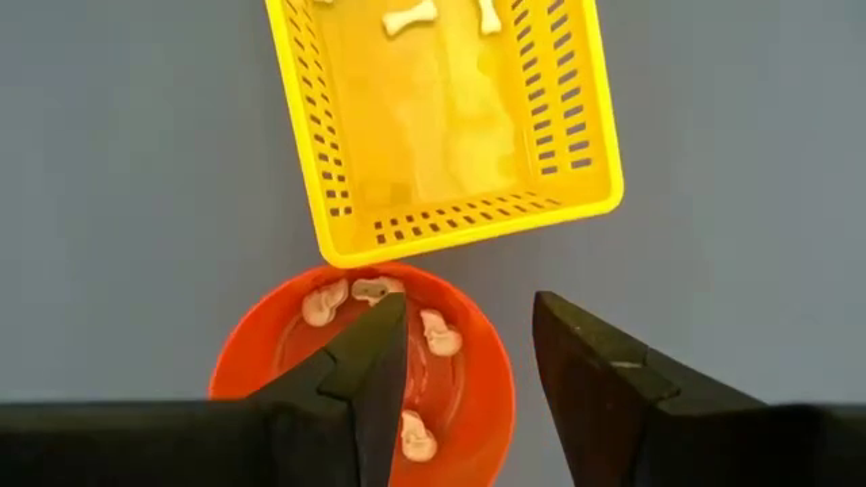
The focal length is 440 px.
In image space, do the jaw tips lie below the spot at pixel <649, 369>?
No.
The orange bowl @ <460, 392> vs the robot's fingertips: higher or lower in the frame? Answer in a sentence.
The orange bowl @ <460, 392> is lower in the frame.
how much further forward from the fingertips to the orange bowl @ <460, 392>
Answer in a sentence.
In the gripper's forward direction, the gap from the tips to the orange bowl @ <460, 392> measures 7 cm.
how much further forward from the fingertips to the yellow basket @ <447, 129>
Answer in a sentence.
In the gripper's forward direction, the gap from the tips to the yellow basket @ <447, 129> measures 12 cm.
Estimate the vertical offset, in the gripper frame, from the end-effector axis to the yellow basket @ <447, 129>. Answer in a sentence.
The up/down move of the end effector in its own frame that lines it up with the yellow basket @ <447, 129> is 3 cm up.
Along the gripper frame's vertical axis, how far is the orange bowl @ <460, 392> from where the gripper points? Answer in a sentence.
For the arm to point straight at the orange bowl @ <460, 392>, its up/down shift in the gripper's own frame is 8 cm down.
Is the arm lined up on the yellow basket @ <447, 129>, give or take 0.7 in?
No.
